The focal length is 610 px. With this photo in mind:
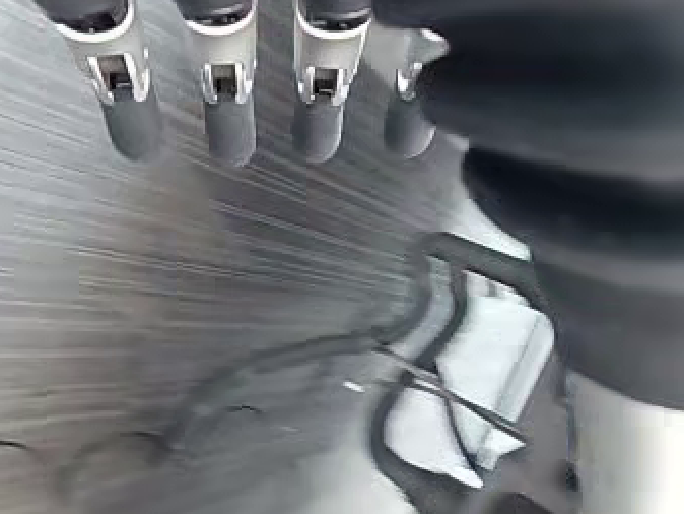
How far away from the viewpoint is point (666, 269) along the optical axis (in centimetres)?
6.6

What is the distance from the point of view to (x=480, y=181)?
0.084 meters

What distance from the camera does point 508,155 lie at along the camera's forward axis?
7.3 centimetres

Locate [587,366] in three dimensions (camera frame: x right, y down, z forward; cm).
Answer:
(3.5, 1.5, 9.1)

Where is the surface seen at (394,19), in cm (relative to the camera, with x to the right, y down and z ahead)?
(0.7, -3.0, 7.5)

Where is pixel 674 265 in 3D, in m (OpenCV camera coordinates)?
(0.034, 0.001, 0.064)

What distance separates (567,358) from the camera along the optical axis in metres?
0.097

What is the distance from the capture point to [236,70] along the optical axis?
151 mm

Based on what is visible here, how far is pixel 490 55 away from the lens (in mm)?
63

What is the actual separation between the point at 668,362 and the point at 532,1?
2.02 inches

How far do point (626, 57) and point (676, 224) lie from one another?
0.75 inches

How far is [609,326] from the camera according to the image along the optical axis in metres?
0.081

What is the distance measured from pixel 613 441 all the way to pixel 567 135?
0.061 metres

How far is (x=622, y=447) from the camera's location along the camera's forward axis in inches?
3.98

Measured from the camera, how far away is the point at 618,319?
79 millimetres
